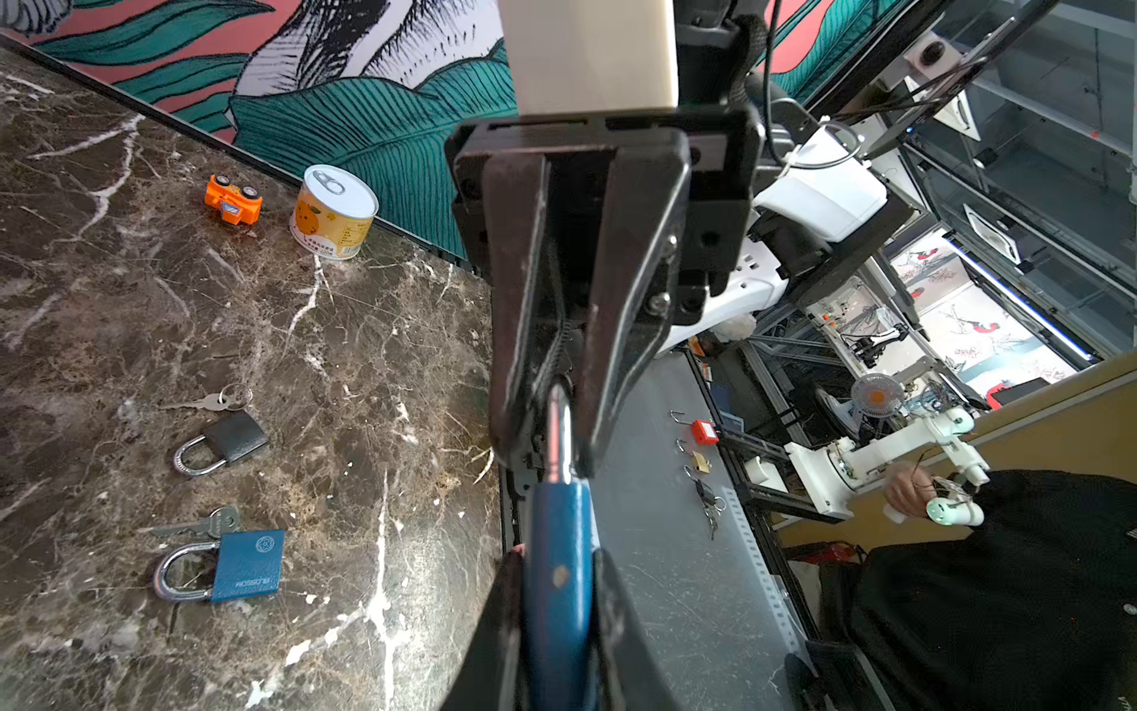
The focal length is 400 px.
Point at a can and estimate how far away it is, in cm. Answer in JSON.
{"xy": [337, 203], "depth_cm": 42.2}
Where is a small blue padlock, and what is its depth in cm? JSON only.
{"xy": [250, 554], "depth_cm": 25.9}
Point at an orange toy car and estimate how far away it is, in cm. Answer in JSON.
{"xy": [238, 201], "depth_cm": 39.2}
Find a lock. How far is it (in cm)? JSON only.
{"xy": [234, 435], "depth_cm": 29.1}
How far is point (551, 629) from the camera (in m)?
0.066
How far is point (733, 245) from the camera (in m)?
0.135
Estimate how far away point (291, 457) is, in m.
0.318
